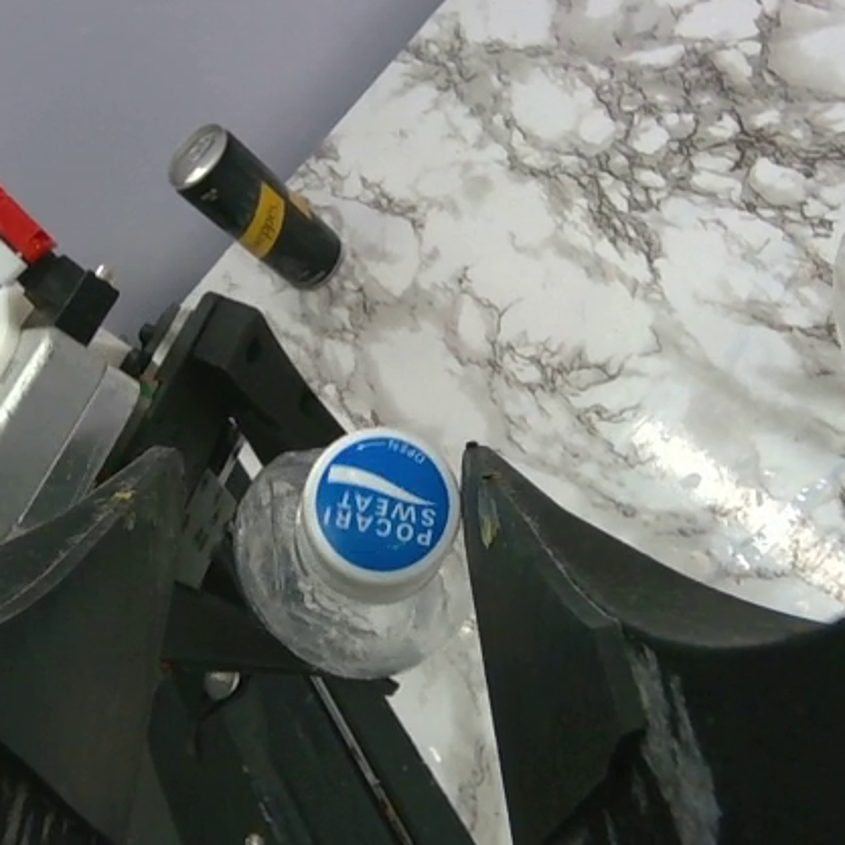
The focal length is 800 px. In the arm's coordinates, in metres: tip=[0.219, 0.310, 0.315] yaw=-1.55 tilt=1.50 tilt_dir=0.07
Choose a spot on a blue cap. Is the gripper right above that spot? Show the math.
Blue cap: pixel (379, 501)
Spot straight below the gripper: (319, 468)
Error right in the picture ≈ 0.009 m
Error up in the picture ≈ -0.006 m
Picture right, in the arm's axes = (cos(yaw), sin(yaw)) = (cos(-1.55), sin(-1.55)) = (0.021, -1.000)
Picture up, in the arm's axes = (-sin(yaw), cos(yaw)) = (1.000, 0.021)
Move = error right × picture right + error up × picture up = 0.009 × (0.021, -1.000) + (-0.006) × (1.000, 0.021) = (-0.006, -0.009) m
Target = tip + move = (0.219, 0.310) + (-0.006, -0.009) = (0.213, 0.301) m
Distance to move = √((-0.006)² + (-0.009)²) = 0.011 m
Lined up (within 0.02 m)? 0.011 < 0.02, so yes
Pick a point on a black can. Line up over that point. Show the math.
Black can: pixel (217, 175)
Spot straight below the gripper: (319, 468)
Error right in the picture ≈ -0.201 m
Error up in the picture ≈ 0.346 m
Picture right, in the arm's axes = (cos(yaw), sin(yaw)) = (cos(-1.55), sin(-1.55)) = (0.021, -1.000)
Picture up, in the arm's axes = (-sin(yaw), cos(yaw)) = (1.000, 0.021)
Move = error right × picture right + error up × picture up = -0.201 × (0.021, -1.000) + 0.346 × (1.000, 0.021) = (0.342, 0.208) m
Target = tip + move = (0.219, 0.310) + (0.342, 0.208) = (0.561, 0.518) m
Distance to move = √(0.342² + 0.208²) = 0.400 m
Lined up before the move (within 0.02 m)? 0.400 ≥ 0.02, so no
